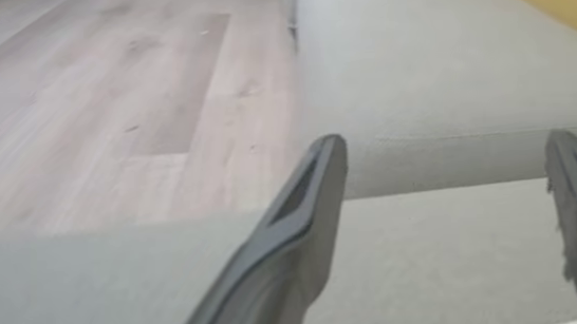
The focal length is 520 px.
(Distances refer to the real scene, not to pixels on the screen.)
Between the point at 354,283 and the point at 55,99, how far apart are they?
1439mm

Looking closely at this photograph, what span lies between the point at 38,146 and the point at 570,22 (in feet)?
4.15

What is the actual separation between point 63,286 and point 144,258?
0.164 ft

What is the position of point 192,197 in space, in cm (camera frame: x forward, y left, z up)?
(115.2, 18.2, -6.9)

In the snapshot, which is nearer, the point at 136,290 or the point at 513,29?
the point at 136,290

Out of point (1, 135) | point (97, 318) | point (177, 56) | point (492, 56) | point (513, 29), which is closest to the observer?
point (97, 318)

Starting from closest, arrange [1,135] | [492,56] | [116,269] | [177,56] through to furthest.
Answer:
[116,269] < [492,56] < [1,135] < [177,56]

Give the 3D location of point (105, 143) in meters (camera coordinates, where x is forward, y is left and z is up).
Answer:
(1.377, 0.414, 0.050)

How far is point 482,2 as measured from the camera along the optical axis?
1.07 m

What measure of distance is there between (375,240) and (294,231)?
1.069 feet

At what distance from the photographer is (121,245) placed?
1.450ft

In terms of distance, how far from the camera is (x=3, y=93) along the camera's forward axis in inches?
65.60

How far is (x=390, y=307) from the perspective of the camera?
33.4 centimetres

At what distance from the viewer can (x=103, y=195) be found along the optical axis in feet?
3.89

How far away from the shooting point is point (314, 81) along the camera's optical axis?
0.87m

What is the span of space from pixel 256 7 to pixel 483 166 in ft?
6.59

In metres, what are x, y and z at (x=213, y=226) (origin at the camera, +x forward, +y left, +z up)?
(0.459, 0.056, -0.051)

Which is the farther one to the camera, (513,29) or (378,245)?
(513,29)

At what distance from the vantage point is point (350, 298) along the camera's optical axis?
1.136 feet

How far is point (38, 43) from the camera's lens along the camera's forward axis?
2047mm

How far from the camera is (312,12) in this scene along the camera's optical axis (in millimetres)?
1195

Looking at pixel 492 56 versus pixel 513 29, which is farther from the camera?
pixel 513 29

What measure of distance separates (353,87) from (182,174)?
599 millimetres
